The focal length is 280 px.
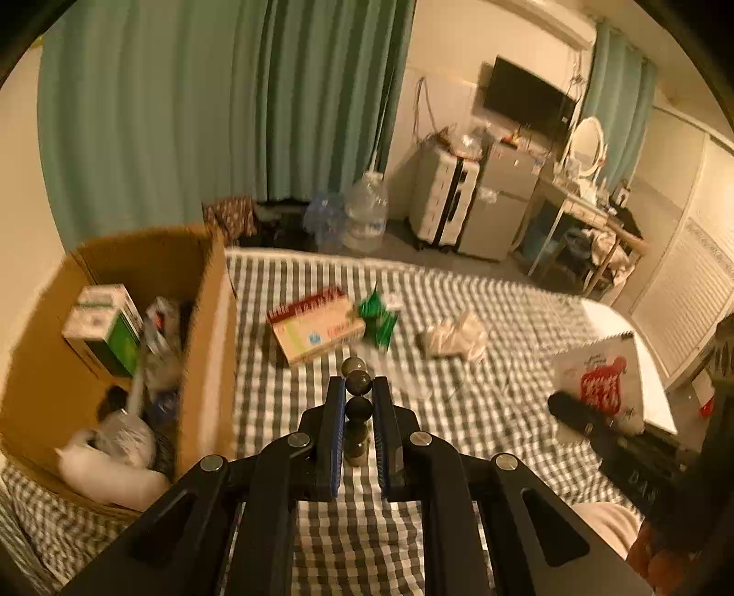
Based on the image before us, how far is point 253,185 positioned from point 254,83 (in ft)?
2.488

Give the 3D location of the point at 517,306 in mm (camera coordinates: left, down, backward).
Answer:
(-302, -13, -467)

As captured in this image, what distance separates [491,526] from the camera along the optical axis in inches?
2.01

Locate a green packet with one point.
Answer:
[378,318]

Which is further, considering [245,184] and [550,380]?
[245,184]

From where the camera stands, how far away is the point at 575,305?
20.18 inches

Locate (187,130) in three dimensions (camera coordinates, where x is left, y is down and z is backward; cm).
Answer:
(70.5, -76.6, -84.3)

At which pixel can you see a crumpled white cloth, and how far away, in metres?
[452,337], 0.363 metres

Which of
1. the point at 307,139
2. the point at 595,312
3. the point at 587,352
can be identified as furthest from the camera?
the point at 307,139

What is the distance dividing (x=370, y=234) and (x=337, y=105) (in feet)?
3.149

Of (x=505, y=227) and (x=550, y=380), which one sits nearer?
(x=550, y=380)

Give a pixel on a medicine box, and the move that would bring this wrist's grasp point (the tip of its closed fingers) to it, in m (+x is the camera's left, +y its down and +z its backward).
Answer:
(317,328), offset (0.046, -0.017, -0.208)

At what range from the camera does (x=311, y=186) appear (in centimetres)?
192.0

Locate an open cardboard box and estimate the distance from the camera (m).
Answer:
(201, 330), 0.188 m

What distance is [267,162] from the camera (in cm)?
173.3

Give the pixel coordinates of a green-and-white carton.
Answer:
[103, 328]

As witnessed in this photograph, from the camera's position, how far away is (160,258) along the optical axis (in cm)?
26.7

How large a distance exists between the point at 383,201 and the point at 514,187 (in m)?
0.841

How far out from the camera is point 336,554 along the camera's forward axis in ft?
0.637

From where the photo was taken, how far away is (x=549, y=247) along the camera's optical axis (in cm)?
162.4

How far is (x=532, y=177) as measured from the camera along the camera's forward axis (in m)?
1.363

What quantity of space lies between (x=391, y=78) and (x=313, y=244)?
1.237 metres

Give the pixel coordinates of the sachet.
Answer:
[601,380]
